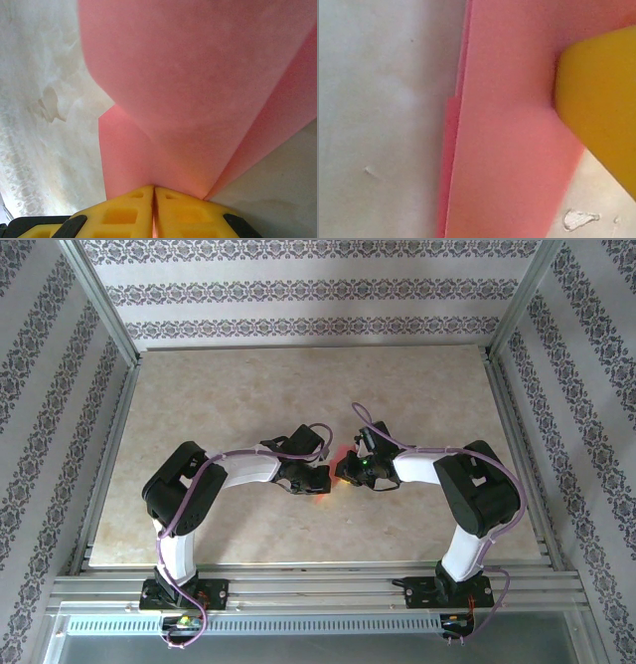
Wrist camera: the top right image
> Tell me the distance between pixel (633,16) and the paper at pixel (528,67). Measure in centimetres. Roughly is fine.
~3 centimetres.
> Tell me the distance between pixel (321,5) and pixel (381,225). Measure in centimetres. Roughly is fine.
~4 centimetres.
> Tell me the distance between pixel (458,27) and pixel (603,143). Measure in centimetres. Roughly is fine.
~3 centimetres.
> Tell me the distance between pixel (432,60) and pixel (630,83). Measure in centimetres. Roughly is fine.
~3 centimetres.
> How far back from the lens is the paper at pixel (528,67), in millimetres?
~83 millimetres.
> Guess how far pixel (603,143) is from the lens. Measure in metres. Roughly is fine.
~0.07 metres.
